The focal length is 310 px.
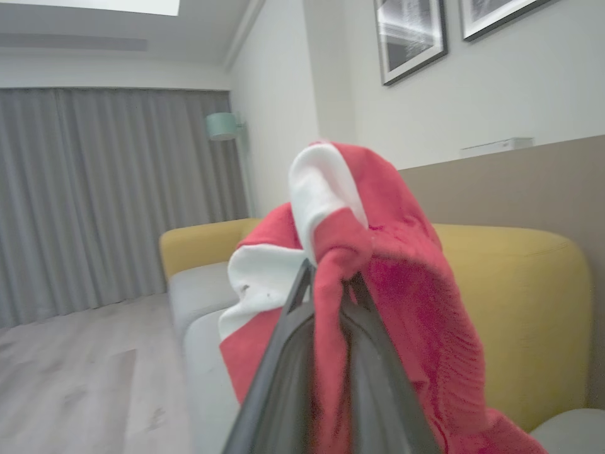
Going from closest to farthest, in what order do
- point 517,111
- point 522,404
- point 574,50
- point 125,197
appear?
point 522,404 < point 574,50 < point 517,111 < point 125,197

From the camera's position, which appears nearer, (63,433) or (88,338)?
(63,433)

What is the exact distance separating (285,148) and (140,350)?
64.90 inches

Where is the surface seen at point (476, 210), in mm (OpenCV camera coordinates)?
(580, -56, 982)

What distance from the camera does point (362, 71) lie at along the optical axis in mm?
1851

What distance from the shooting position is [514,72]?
1.09 metres

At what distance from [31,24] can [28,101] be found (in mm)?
671

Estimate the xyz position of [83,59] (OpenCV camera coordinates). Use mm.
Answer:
(-1966, -1506, 2900)

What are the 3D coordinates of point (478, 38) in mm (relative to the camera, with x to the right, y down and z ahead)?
(704, -762, 1193)

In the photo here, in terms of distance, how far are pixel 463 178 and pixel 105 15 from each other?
2.88m

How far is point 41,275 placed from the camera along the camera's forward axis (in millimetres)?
2827

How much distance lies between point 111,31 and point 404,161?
266.7 cm

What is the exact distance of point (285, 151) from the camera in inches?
91.44

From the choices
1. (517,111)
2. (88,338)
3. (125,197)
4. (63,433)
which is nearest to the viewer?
(517,111)

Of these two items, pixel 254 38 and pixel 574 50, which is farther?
pixel 254 38

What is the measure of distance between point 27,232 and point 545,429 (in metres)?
3.67

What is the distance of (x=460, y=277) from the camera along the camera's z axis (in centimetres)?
71.1

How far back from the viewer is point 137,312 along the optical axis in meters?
2.67

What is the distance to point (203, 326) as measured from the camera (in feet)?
4.14

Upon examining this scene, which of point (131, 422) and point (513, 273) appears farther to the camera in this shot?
point (131, 422)

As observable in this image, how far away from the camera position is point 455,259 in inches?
29.16

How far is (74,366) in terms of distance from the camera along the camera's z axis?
1.80 m

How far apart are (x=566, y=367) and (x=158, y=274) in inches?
130.49
